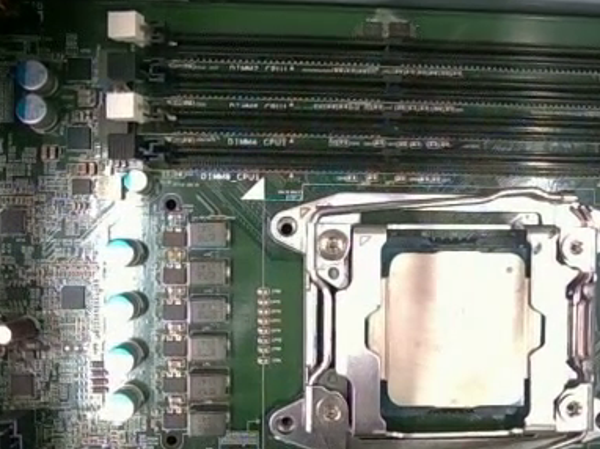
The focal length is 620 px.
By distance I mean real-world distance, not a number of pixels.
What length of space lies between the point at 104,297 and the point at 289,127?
0.070 meters

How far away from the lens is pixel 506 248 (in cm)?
17.3

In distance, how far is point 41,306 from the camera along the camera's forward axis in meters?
0.176

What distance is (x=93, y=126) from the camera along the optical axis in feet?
0.586

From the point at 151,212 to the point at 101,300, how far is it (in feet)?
0.093

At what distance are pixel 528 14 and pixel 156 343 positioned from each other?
0.143 m

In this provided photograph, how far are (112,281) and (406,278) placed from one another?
0.269 feet

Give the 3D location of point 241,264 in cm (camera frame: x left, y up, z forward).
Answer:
(1.7, -1.2, 17.7)

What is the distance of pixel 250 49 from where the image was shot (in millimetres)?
178

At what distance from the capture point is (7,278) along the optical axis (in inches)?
6.94

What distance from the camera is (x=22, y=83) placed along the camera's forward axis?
169 millimetres

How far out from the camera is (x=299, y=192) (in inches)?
7.03

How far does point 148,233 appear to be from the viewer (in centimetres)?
17.7

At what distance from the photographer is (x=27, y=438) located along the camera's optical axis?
168mm

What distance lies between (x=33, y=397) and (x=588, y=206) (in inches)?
6.59

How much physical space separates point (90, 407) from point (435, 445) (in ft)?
0.326

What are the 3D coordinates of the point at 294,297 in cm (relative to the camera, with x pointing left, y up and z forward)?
(0.1, -2.1, 17.7)

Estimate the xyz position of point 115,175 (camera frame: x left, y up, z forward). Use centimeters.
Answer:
(5.1, 1.4, 17.8)
